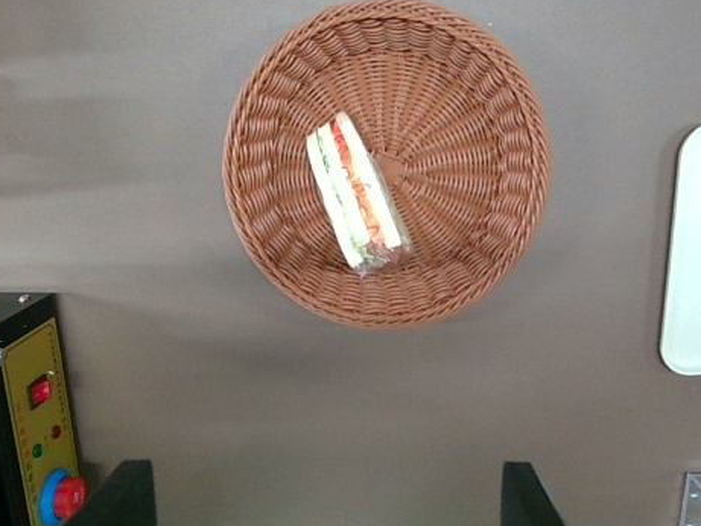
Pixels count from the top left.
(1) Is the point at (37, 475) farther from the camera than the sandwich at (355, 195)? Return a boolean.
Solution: True
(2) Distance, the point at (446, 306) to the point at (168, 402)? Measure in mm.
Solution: 329
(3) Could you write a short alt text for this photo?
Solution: A wrapped sandwich lies in a round woven basket on a grey surface, seen from above.
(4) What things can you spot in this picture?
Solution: A basket, a wrapped sandwich, a white tray-like object, a control box with a red knob, and dark gripper fingers.
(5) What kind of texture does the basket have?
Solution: It has a woven wicker texture with strands radiating out from the centre.
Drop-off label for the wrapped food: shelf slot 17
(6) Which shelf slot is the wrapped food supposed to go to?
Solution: It should go to shelf slot 17.
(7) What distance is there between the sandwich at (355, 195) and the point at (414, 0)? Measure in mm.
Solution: 169
